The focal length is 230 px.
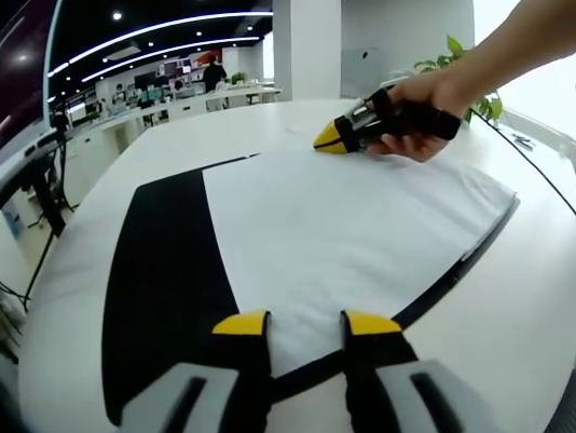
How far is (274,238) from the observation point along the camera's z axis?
18.3 centimetres

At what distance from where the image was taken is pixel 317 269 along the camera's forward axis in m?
0.152

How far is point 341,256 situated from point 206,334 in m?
0.106

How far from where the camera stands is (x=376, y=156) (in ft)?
0.968

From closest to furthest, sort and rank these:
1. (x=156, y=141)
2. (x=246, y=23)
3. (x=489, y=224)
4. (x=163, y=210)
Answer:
(x=489, y=224), (x=163, y=210), (x=156, y=141), (x=246, y=23)

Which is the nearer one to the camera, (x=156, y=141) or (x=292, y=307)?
(x=292, y=307)

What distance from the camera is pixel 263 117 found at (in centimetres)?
64.3

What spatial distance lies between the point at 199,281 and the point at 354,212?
0.470 ft

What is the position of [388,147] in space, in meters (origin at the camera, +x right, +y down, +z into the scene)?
(0.127, -0.087, 0.257)

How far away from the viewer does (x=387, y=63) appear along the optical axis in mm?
2340

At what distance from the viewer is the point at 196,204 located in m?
0.239

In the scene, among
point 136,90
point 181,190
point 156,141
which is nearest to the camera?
point 181,190

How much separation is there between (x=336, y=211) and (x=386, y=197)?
57 millimetres

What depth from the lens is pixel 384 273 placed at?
0.461 feet

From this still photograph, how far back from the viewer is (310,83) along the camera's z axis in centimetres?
253.2

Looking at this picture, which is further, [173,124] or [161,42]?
[161,42]

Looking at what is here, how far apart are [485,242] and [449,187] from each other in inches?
3.45

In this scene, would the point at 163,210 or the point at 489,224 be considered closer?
the point at 489,224

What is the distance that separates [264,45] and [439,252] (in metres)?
7.228

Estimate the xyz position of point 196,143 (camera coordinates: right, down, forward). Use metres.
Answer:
(-0.206, -0.161, 0.460)

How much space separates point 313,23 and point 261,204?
3014mm

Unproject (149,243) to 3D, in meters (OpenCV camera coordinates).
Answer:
(-0.133, 0.026, 0.188)

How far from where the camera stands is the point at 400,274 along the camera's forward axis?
0.452ft
